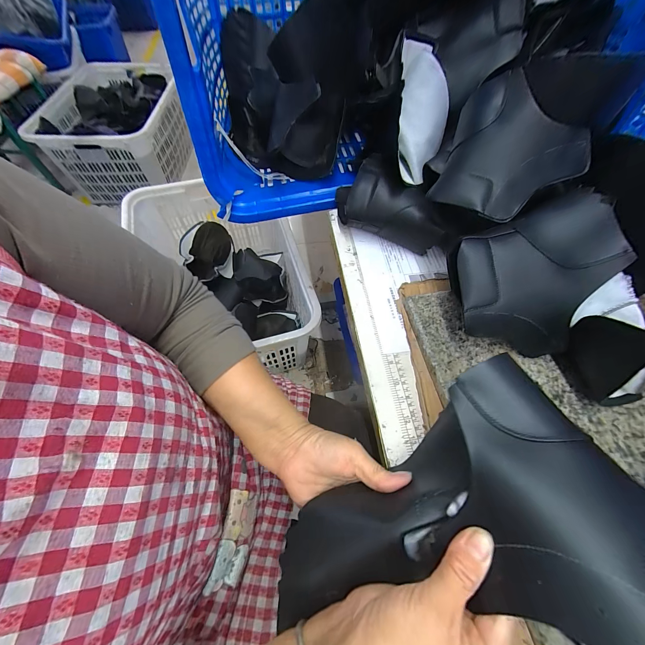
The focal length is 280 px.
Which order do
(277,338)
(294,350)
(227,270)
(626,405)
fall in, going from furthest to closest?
(227,270) > (294,350) > (277,338) > (626,405)

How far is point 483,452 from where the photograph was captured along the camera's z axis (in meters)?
0.225

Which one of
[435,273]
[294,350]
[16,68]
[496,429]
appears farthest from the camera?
[16,68]

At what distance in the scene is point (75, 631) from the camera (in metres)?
0.137

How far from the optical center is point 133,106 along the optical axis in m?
1.621

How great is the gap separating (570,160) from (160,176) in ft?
5.669

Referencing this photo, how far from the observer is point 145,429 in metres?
0.186

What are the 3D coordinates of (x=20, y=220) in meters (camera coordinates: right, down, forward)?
(-0.174, -0.058, 0.163)

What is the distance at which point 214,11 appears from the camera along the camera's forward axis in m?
0.616

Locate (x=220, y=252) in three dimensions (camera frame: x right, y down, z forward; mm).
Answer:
(-413, -285, 1155)

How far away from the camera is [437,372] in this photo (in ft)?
1.234

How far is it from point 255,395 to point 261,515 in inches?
7.74

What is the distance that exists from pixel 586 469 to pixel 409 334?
0.838 feet

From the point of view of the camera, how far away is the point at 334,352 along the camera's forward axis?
121.7 cm

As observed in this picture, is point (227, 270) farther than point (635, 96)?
Yes

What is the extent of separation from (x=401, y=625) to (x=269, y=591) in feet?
0.758

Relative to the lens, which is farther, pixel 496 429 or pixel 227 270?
pixel 227 270

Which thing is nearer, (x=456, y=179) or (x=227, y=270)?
(x=456, y=179)

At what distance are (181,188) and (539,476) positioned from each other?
1.370m

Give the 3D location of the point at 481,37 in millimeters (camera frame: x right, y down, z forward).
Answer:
(273, -488, 487)

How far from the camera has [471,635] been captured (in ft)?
0.578

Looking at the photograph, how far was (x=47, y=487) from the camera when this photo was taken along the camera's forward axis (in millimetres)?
141

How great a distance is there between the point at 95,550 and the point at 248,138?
78.5 centimetres
